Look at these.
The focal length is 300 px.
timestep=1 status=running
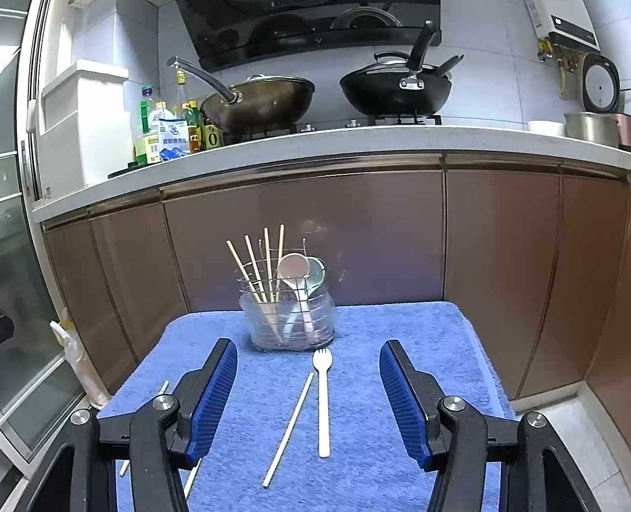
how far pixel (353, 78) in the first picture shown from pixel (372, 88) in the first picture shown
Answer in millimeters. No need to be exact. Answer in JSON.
{"result_mm": 57}

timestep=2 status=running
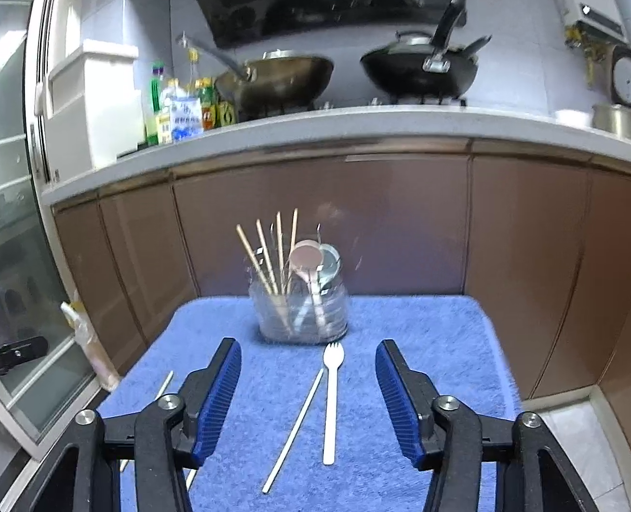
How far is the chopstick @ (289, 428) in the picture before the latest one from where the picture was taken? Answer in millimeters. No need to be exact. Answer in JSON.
{"result_mm": 309}

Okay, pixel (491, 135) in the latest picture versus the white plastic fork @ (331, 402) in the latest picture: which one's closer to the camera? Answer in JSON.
{"result": "white plastic fork @ (331, 402) in the latest picture"}

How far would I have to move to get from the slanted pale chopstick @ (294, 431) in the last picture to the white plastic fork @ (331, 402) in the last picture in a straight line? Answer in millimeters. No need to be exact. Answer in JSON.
{"result_mm": 58}

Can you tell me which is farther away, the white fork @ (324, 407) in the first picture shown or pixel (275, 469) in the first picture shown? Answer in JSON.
{"result": "white fork @ (324, 407) in the first picture shown"}

